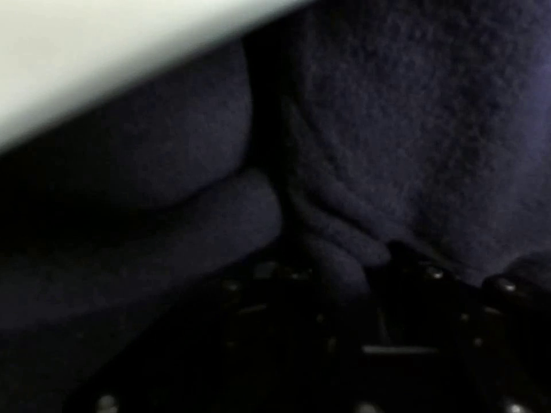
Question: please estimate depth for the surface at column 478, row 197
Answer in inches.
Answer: 5.4 in

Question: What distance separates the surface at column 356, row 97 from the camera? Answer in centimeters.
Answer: 12.6 cm

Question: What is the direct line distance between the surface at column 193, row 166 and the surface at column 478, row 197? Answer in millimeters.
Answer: 92 mm

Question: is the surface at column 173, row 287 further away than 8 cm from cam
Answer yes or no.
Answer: yes

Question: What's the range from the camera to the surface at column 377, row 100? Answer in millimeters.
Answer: 126 mm

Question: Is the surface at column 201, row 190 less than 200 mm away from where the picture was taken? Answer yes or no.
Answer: yes

